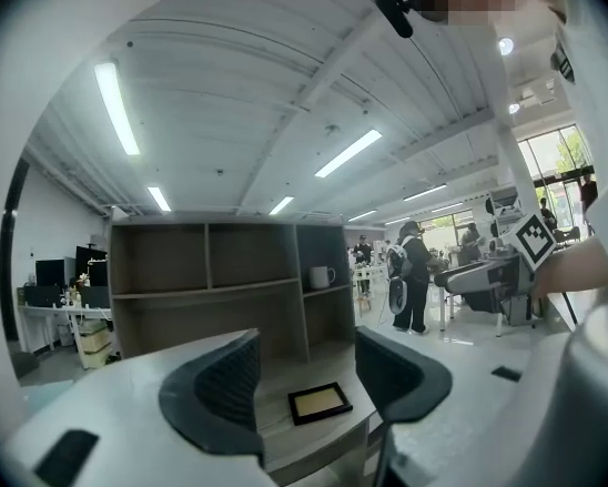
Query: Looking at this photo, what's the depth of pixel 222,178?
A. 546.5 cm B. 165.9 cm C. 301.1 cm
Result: C.
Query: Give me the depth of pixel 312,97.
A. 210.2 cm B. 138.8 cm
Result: B.
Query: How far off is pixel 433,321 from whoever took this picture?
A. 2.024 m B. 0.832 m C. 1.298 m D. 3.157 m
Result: A.
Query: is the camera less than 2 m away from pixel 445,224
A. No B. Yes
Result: A.
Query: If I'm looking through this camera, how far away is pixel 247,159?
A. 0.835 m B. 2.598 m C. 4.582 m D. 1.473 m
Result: B.
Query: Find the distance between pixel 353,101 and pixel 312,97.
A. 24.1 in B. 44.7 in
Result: A.
